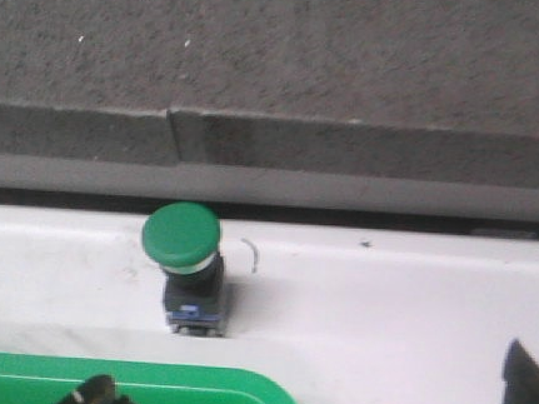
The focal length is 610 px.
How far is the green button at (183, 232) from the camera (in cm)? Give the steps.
Real size ≈ 3.5 cm
Edge pixels: (159, 263), (204, 207)
Size in the image = √((204 − 159)² + (263 − 207)²) = 72 px
Distance from the camera = focal length × real size ÷ size in the image = 610 × 3.5 ÷ 72 = 29.7 cm
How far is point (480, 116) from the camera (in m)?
0.319
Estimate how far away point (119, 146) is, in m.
0.336
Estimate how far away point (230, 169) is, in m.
0.365
